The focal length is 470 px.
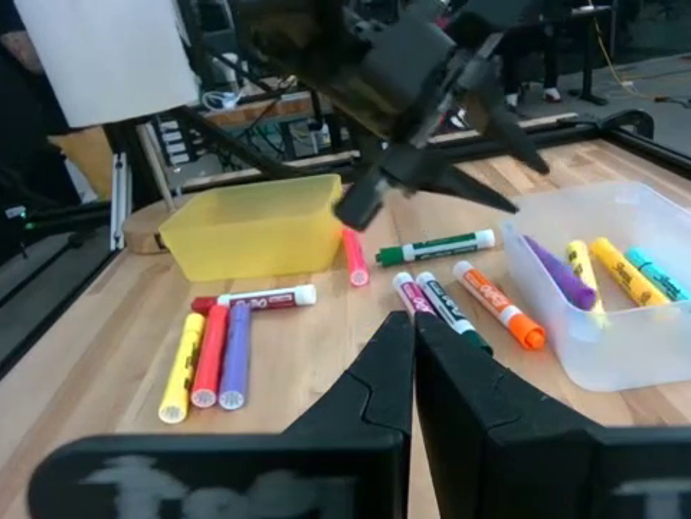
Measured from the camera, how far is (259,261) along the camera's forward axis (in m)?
0.51

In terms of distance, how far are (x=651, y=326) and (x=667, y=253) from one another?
0.14 meters

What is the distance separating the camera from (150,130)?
2.133 feet

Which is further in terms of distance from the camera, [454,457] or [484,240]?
[484,240]

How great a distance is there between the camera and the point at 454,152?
0.75 meters

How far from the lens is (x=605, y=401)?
275 mm

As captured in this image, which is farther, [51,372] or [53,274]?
[53,274]

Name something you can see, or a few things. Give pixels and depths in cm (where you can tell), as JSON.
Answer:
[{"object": "clear bin", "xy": [665, 317]}, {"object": "yellow bin", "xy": [255, 222], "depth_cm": 48.2}]

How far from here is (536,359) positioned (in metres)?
0.32

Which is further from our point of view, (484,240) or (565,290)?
(484,240)

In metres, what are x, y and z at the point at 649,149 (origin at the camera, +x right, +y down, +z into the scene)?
(0.418, -0.151, 0.614)

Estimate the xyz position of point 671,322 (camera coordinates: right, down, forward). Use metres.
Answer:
(0.181, 0.035, 0.247)

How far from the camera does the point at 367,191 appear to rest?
0.29 metres

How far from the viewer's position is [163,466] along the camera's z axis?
0.114 ft

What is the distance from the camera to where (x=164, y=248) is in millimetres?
644

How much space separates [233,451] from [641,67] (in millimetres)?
5923

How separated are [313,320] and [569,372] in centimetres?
21.5

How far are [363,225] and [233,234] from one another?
235mm
